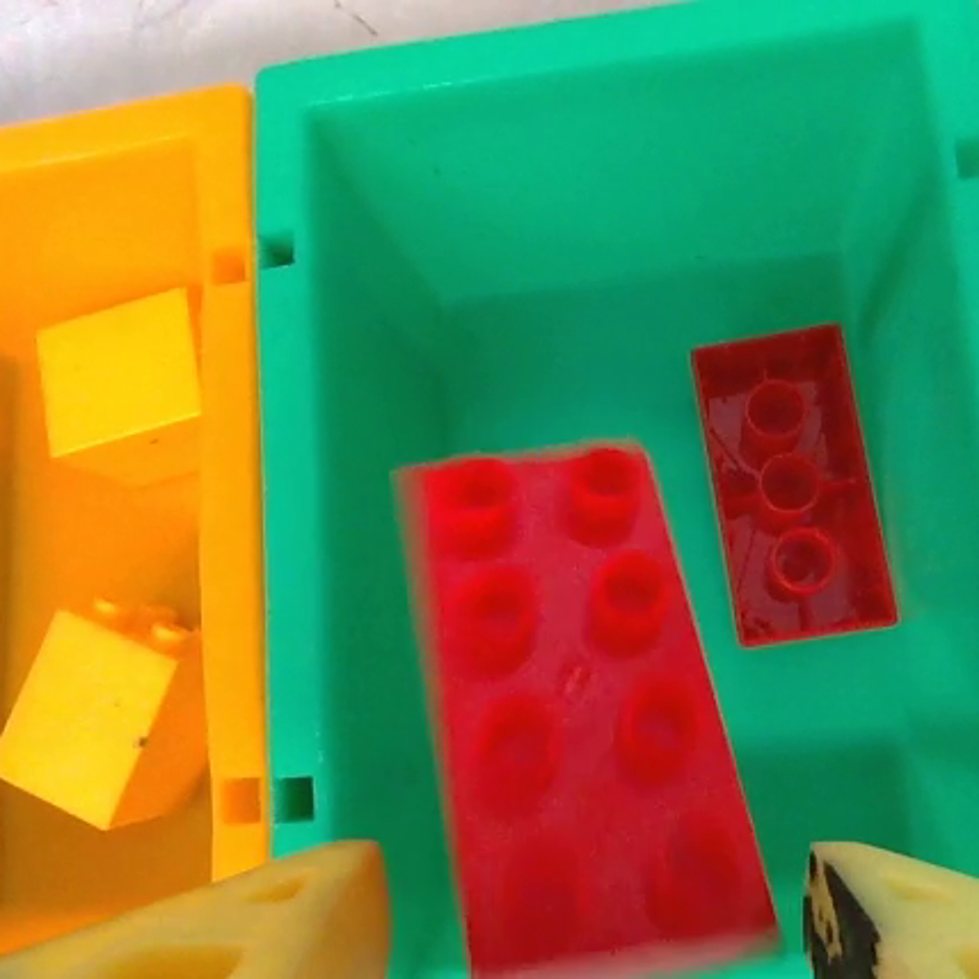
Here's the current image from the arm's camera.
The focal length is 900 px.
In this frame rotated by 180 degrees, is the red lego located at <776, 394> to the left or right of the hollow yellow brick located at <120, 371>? left
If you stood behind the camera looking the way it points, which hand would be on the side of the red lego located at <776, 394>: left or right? right
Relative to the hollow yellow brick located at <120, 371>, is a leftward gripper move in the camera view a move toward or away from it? toward
